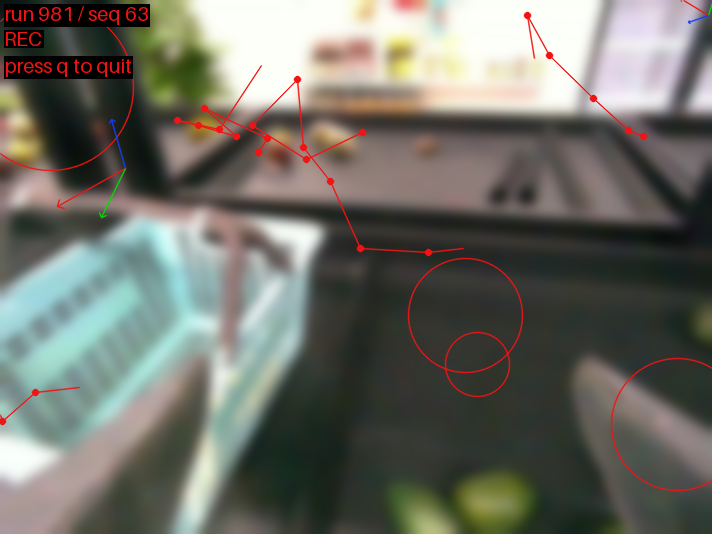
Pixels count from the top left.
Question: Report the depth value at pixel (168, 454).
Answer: approximately 8.0cm

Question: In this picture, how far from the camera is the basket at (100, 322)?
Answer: approximately 54.9cm

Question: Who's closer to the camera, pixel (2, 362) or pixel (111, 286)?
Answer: pixel (2, 362)

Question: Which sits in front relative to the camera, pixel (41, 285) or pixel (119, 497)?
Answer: pixel (119, 497)

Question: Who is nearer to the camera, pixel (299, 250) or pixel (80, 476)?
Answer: pixel (80, 476)

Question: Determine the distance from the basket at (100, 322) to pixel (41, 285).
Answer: approximately 9.1cm

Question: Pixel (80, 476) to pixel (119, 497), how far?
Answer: approximately 0.7cm

